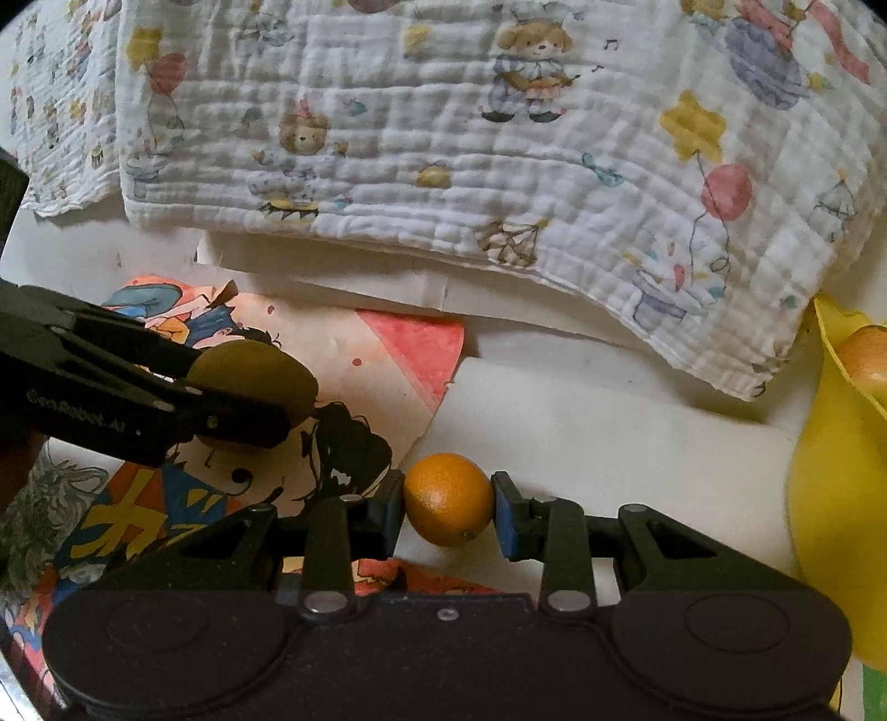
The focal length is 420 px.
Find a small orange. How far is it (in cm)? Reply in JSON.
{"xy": [448, 494], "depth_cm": 12.6}
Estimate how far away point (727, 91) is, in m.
0.108
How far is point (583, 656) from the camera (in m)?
0.042
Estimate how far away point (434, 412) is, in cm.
22.4
